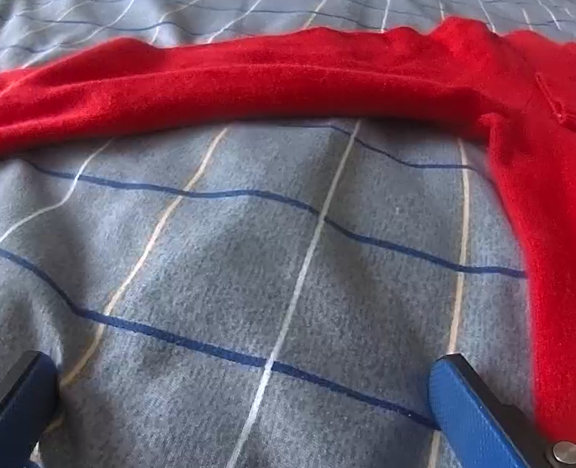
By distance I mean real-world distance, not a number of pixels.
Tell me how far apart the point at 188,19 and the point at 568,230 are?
0.255 m

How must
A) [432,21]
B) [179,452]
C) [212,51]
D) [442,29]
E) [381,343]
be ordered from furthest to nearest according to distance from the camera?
[432,21] > [442,29] > [212,51] > [381,343] > [179,452]

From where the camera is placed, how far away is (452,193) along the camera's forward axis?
15.7 centimetres

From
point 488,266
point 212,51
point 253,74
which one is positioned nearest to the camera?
point 488,266

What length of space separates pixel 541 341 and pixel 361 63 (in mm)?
167

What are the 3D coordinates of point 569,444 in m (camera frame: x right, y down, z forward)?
(0.056, 0.040, 0.067)

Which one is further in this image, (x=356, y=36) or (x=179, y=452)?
(x=356, y=36)

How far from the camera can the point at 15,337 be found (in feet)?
0.332

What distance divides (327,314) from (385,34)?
0.203 metres

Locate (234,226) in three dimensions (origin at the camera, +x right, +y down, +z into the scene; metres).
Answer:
(-0.016, -0.002, 0.136)

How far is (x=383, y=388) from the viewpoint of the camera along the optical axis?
4.02 inches

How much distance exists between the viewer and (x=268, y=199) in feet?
0.474

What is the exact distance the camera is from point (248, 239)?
0.132 meters

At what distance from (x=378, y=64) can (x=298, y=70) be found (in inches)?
2.60

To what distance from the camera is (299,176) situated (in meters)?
0.153

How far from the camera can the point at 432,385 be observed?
0.099 metres

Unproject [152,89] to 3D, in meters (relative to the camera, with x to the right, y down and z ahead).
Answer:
(-0.055, -0.060, 0.170)

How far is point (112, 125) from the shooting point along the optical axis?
0.543ft

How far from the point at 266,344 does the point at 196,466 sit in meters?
0.036

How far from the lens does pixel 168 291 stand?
118 millimetres

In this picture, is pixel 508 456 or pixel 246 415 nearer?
pixel 508 456

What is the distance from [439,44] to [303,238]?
0.621ft

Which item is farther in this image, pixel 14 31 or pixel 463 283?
pixel 14 31
